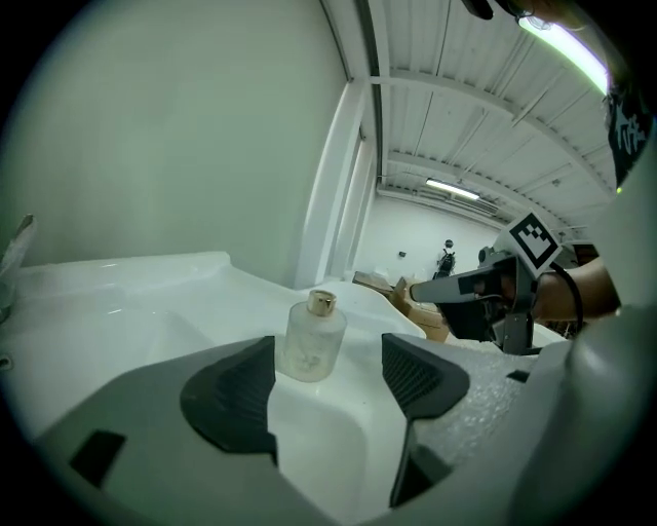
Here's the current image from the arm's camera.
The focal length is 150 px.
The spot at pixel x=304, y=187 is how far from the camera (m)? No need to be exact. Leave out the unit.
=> 1.04
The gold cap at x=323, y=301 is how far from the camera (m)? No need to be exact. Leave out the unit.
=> 0.16
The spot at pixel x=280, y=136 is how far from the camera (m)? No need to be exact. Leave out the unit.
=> 0.65
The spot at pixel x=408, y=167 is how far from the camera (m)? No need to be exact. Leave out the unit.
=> 2.92
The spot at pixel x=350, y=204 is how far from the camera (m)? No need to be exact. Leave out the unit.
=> 2.21
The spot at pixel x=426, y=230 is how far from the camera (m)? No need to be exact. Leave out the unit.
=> 4.08
